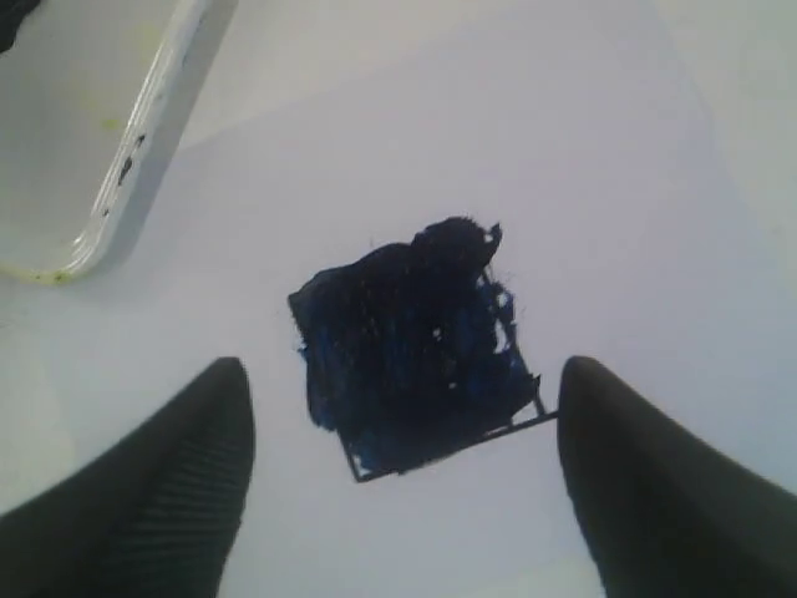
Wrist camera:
Q1. To pick up the square, how wide is it across?
A1. 93 mm

